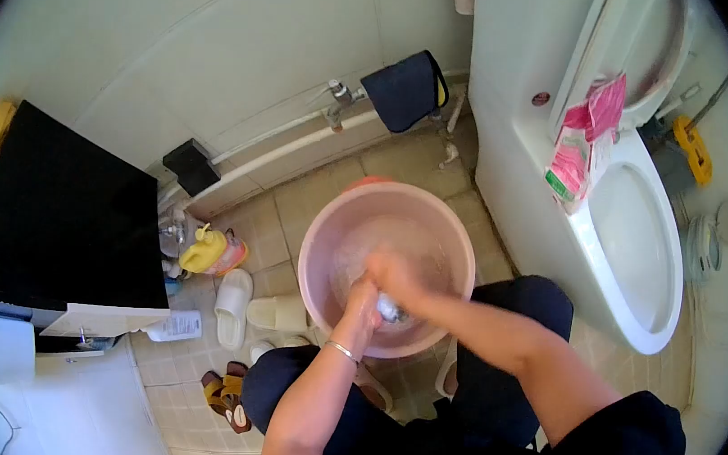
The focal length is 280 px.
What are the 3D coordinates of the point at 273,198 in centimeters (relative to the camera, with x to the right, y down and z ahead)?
(-29.8, -9.5, 87.2)

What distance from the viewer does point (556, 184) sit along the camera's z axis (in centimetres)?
33.5

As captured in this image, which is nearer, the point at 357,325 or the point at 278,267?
the point at 357,325

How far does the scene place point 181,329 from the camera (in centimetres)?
67.0

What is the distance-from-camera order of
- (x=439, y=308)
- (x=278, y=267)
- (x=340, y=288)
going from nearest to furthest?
(x=439, y=308) → (x=340, y=288) → (x=278, y=267)

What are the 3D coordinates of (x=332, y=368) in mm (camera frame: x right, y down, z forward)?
(-40, 185, 329)

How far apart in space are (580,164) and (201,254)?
0.81m

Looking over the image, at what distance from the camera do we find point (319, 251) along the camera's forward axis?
53.4 cm

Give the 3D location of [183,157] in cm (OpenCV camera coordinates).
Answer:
(-43.8, -17.3, 55.5)

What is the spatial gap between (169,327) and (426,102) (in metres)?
0.88

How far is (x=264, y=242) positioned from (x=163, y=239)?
34.2 cm

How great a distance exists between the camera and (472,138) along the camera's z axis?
30.44 inches

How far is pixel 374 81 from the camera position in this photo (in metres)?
0.42

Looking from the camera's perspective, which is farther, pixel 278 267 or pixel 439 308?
pixel 278 267

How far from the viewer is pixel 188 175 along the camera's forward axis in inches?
22.95

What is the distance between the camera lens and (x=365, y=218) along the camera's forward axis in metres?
0.62

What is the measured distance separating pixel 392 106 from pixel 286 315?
1.914 ft

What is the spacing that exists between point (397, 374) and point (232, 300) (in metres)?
0.52

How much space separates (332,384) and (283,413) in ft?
0.26

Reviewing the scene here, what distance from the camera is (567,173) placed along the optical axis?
314mm

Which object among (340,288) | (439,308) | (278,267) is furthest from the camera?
(278,267)

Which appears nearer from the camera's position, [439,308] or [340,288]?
[439,308]

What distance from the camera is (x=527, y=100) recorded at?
0.37 metres
